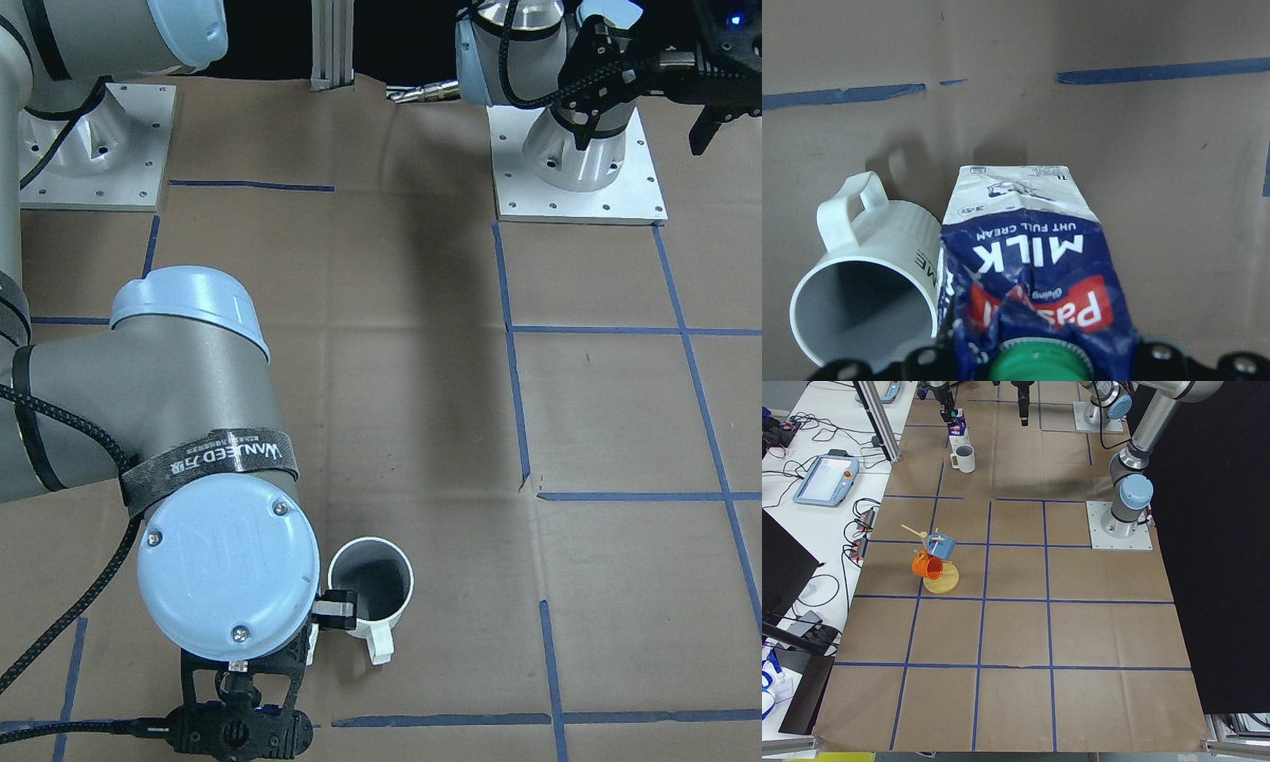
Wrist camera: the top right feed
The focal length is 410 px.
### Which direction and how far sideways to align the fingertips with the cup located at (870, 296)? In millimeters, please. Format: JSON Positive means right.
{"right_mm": -109}

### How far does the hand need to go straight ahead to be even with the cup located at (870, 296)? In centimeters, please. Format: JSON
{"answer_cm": 13.6}

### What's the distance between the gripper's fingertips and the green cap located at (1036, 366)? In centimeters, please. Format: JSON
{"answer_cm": 4.3}

